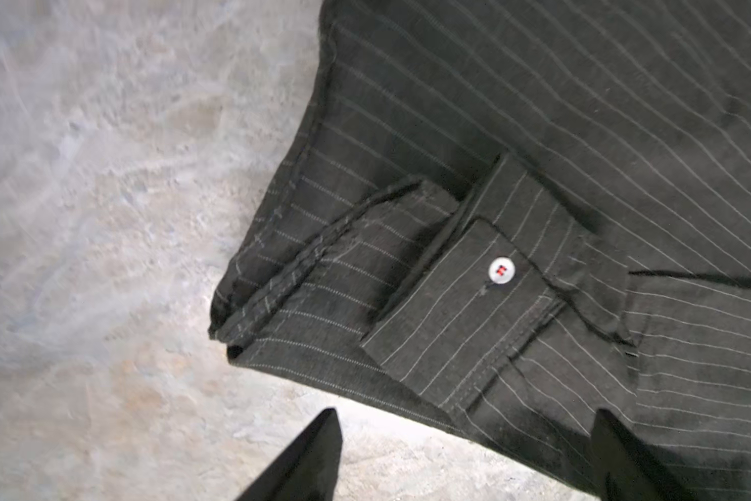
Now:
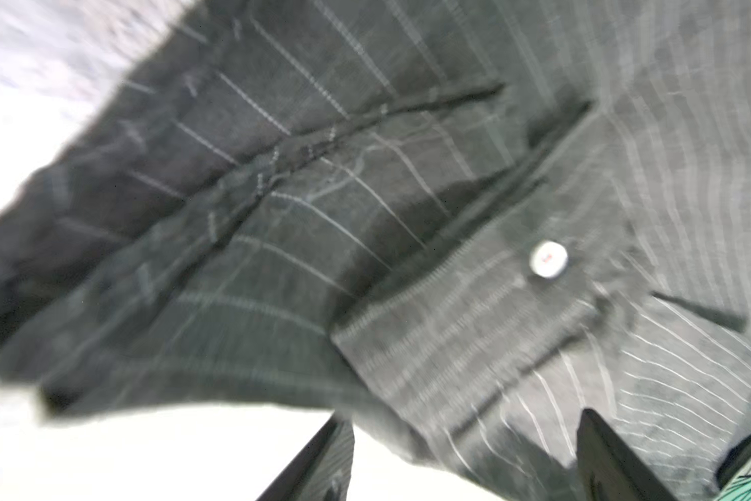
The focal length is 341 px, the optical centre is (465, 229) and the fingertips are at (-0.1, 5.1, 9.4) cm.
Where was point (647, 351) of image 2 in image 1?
[694, 333]
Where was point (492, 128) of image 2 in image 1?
[426, 202]
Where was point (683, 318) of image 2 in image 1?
[722, 293]
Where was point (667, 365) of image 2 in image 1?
[739, 348]
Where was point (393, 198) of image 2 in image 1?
[390, 248]
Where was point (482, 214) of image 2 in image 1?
[437, 252]
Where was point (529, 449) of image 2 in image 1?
[562, 431]
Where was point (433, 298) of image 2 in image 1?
[414, 312]
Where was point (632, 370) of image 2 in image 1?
[683, 355]
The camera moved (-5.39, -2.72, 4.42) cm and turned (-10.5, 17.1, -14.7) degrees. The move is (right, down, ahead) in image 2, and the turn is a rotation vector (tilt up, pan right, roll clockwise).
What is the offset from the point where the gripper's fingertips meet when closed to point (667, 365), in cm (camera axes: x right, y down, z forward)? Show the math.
In image 1: (739, 348)
Lens distortion: small
With the camera's turn undone = (739, 348) rotated by (10.5, -17.1, 14.7) degrees = (570, 310)
Parallax in x = 570 − 667 = -97 px
Pixels from centre = 570 − 465 = 105 px
Depth = (focal length × move right − pixels from centre × move ahead) / parallax = (341 × (-5.39) − 105 × 4.42) / (-97) = (-1837.99 − 464.1) / (-97) = -2302.09 / (-97) = 23.7 cm
Right of the camera ≈ 14.2 cm
Down from the camera ≈ 8.9 cm
From the fingertips = (right, down, depth) − fingertips = (14.2, 8.9, 23.7) − (-0.1, 5.1, 9.4) = (14.3, 3.8, 14.3) cm
Would the fingertips close on that exact spot? no
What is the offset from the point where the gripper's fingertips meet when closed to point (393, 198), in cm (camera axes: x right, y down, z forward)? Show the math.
In image 1: (390, 248)
Lens distortion: small
With the camera's turn undone = (390, 248) rotated by (10.5, -17.1, 14.7) degrees = (277, 147)
Parallax in x = 277 − 393 = -116 px
Pixels from centre = 277 − 465 = -188 px
Depth = (focal length × move right − pixels from centre × move ahead) / parallax = (341 × (-5.39) − (-188) × 4.42) / (-116) = (-1837.99 − (-830.96)) / (-116) = -1007.03 / (-116) = 8.7 cm
Right of the camera = (x − centre x) × depth / focal length = (393 − 465) × 8.7 / 341 = -1.8 cm
Down from the camera = (y − centre y) × depth / focal length = (198 − 229) × 8.7 / 341 = -0.8 cm
From the fingertips = (right, down, depth) − fingertips = (-1.8, -0.8, 8.7) − (-0.1, 5.1, 9.4) = (-1.7, -5.9, -0.7) cm
Would the fingertips close on that exact spot? no
